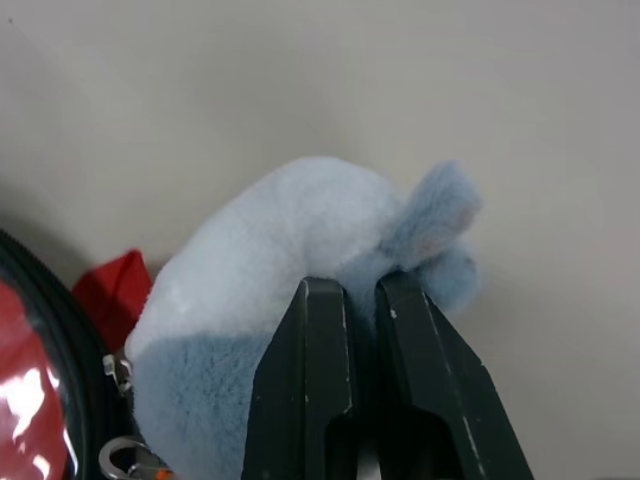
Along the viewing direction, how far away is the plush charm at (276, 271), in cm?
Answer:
about 9.9 centimeters
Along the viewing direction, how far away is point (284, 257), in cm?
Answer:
about 10.0 centimeters
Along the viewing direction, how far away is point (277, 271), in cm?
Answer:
about 9.9 centimeters
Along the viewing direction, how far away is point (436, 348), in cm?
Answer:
about 6.9 centimeters
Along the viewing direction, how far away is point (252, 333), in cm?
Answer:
about 9.5 centimeters
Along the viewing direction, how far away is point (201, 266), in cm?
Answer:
about 10.4 centimeters
